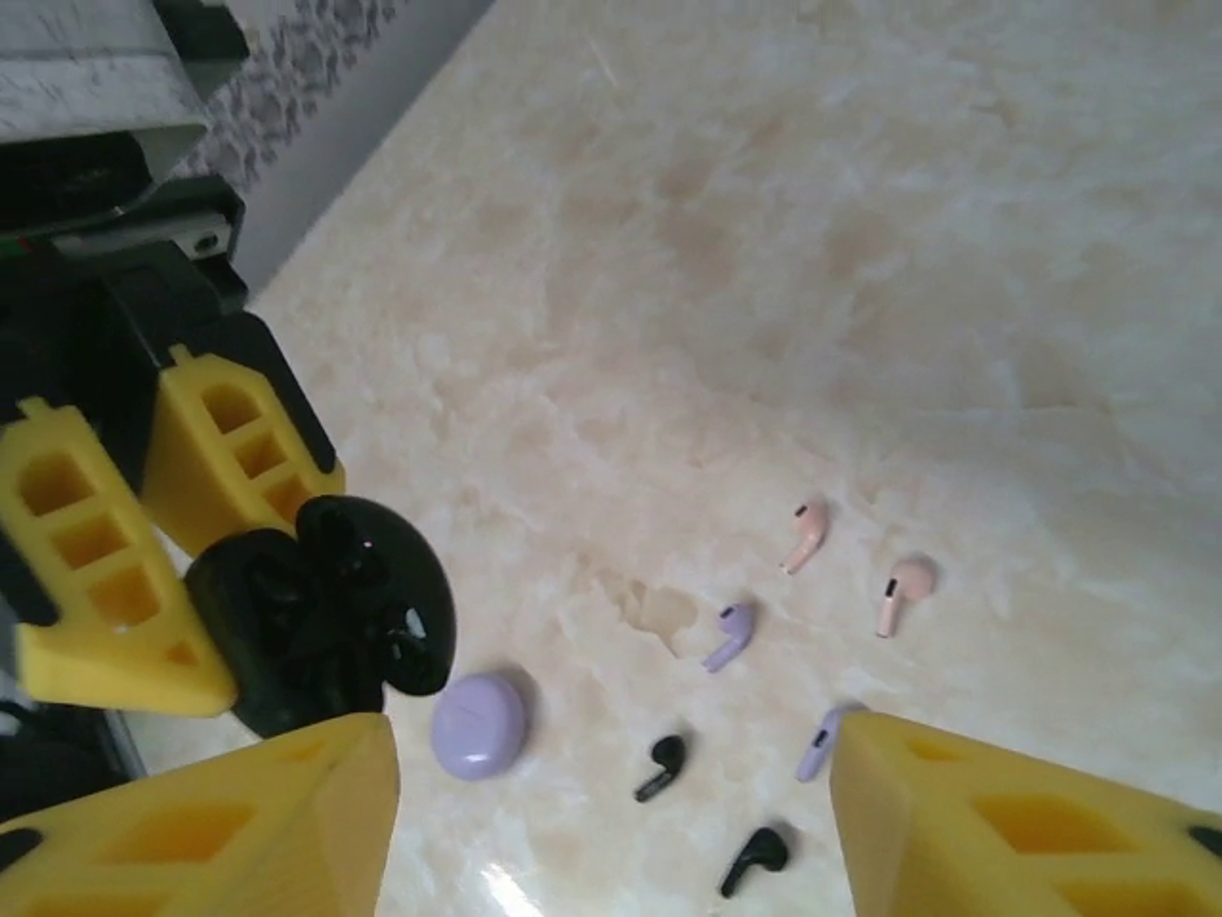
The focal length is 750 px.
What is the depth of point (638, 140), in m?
0.51
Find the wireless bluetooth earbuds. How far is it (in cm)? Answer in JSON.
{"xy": [736, 633], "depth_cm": 32.5}
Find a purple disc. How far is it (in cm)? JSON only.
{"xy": [478, 726], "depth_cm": 34.9}
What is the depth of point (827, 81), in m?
0.46
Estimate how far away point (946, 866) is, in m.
0.06
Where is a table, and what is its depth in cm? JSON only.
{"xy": [860, 230], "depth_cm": 39.6}
